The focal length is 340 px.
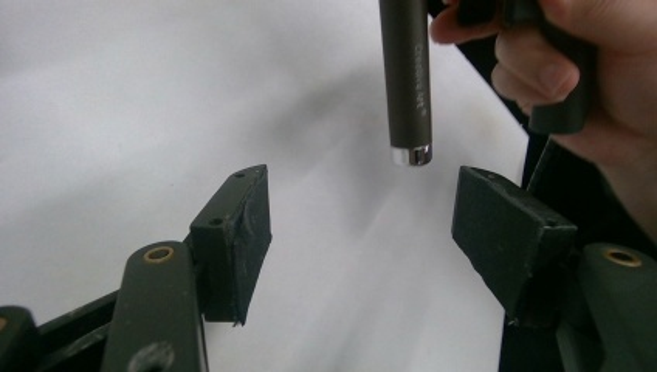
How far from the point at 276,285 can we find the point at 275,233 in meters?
0.024

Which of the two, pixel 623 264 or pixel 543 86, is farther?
pixel 543 86

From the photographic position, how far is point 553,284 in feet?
0.240

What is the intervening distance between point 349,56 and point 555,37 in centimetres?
13.2

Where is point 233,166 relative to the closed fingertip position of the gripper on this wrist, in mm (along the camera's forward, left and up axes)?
(44, 54, 11)

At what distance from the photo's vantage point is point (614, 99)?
16.5 centimetres

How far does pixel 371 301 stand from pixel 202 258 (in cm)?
12.1

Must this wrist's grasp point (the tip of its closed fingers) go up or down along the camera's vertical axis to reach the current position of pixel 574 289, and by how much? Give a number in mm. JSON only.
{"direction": "down", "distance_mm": 19}

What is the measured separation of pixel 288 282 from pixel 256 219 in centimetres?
6.8

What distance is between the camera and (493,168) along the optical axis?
310 mm

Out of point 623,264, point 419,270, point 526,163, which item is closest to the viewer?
point 623,264

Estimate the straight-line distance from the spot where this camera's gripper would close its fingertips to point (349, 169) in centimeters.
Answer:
9.0

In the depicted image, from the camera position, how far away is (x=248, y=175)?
9.5 cm

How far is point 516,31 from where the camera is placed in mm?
160

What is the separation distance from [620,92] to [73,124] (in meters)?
0.239

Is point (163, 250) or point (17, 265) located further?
point (17, 265)

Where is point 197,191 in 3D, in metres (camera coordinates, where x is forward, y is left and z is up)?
(0.141, 0.055, -0.002)

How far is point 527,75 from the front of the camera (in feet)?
0.530

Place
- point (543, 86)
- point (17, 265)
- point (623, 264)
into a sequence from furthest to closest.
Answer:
point (543, 86) > point (17, 265) > point (623, 264)

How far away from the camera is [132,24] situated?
15.5cm

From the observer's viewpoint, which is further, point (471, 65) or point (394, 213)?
point (471, 65)

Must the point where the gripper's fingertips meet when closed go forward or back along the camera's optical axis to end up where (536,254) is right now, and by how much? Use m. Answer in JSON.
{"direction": "back", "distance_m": 0.040}

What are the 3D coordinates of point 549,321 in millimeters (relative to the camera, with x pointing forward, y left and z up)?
(75, -50, -31)

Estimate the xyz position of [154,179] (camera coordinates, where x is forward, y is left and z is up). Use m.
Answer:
(0.133, 0.069, 0.003)

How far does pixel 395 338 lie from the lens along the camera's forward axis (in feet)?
0.561

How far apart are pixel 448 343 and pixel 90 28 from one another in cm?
23.7

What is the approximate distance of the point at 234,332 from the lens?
0.418 feet
